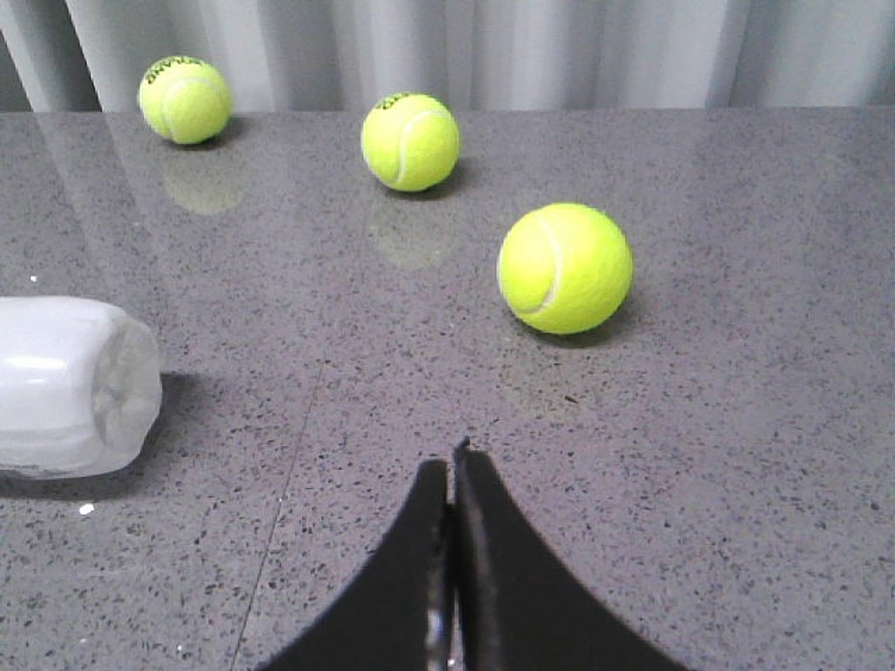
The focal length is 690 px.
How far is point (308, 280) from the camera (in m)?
0.41
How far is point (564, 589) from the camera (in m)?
0.07
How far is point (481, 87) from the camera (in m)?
0.62
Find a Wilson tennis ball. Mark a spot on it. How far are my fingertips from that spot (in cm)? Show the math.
Where the fingertips would meet: at (460, 508), depth ≈ 11.7 cm
Wilson tennis ball: at (185, 98), depth ≈ 52.2 cm
Ahead = object depth - fingertip depth = 52.2 - 11.7 = 40.5 cm
Right of the fingertips ≈ -19.7 cm
Down from the fingertips ≈ -19.8 cm
Distance = √(ahead² + right² + down²) = √(40.5² + (-19.7)² + (-19.8)²) = 49.2 cm
